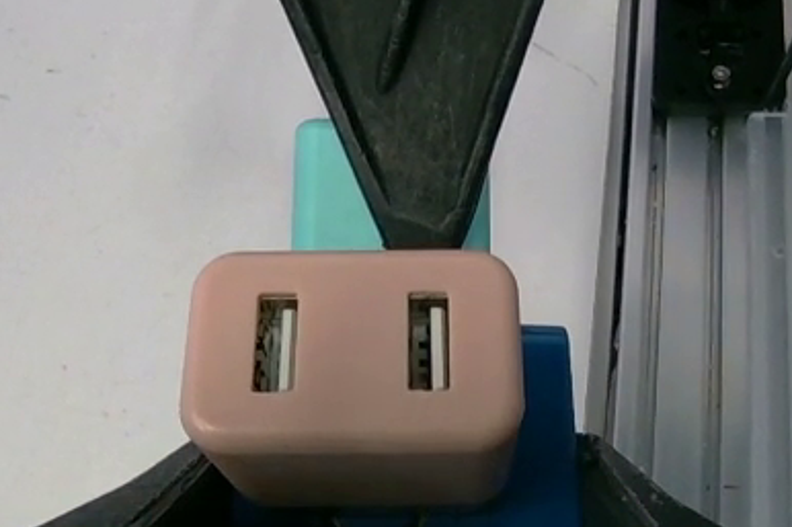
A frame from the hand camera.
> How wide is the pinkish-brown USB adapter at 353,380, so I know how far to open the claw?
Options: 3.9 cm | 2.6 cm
3.9 cm
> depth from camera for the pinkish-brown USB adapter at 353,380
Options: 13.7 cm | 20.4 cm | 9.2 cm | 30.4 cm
9.2 cm
